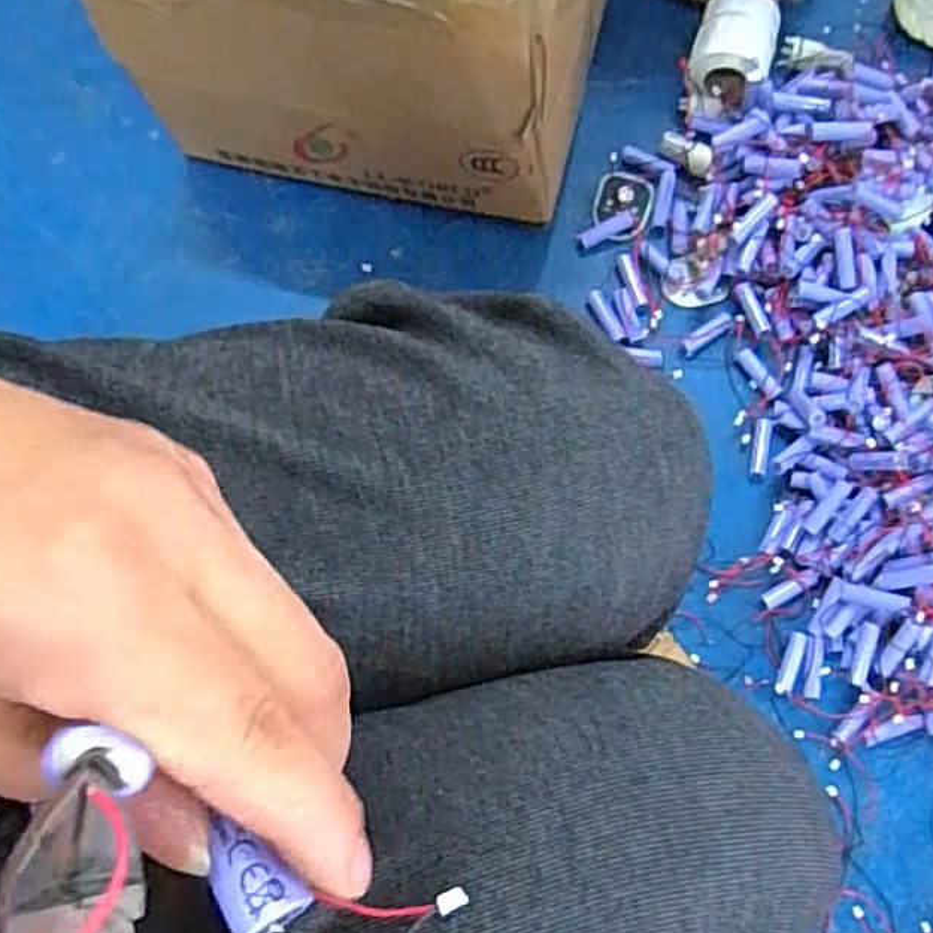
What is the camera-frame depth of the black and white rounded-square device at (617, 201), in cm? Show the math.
Edge pixels: (647, 180), (631, 235)
True size across the view ≈ 5.2 cm
Size in pixels = sqrt((647 - 631)^2 + (235 - 180)^2) = 57 px
Focal length ≈ 840 px
Depth = focal length * true size / size in pixels = 840 * 5.2 / 57 = 76.6 cm
